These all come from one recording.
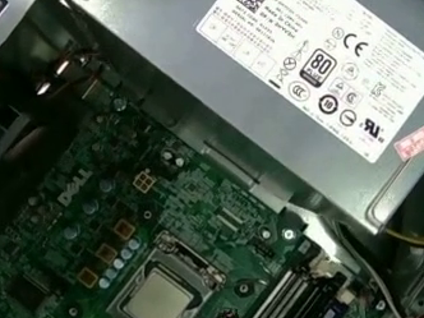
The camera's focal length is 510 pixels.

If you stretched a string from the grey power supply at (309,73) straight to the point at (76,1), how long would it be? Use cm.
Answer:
8.5
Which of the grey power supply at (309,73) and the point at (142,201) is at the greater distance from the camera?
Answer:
point at (142,201)
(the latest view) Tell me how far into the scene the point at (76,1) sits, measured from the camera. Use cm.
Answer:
17.1
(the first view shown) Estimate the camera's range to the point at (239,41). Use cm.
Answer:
17.5
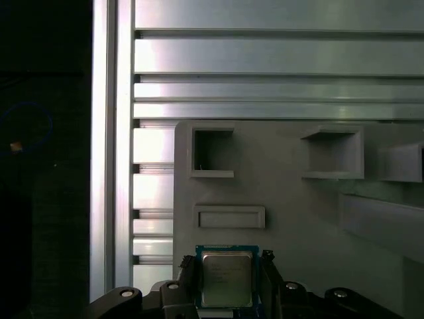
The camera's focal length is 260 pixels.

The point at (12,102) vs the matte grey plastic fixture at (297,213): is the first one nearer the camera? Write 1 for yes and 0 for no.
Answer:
0
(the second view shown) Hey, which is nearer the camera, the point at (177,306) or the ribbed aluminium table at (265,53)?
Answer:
point at (177,306)
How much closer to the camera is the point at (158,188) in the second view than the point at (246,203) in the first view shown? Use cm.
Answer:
8.7
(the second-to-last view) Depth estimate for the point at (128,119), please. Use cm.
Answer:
31.3
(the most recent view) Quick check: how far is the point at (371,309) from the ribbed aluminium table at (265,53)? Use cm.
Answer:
20.7
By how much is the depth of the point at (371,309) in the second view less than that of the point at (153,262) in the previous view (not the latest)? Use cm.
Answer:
21.8
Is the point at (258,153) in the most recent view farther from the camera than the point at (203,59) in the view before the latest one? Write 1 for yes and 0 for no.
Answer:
1
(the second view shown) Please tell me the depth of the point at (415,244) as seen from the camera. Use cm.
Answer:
14.4
